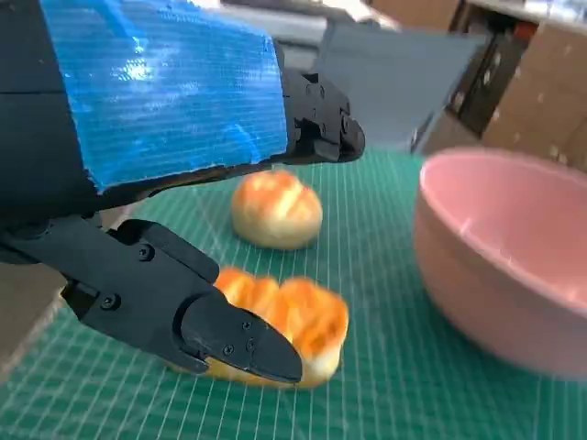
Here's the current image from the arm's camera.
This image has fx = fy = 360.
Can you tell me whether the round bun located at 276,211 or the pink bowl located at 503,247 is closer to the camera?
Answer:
the round bun
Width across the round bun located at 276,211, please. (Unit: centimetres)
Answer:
7.5 cm
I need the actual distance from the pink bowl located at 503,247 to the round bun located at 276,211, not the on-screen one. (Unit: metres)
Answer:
0.221 m
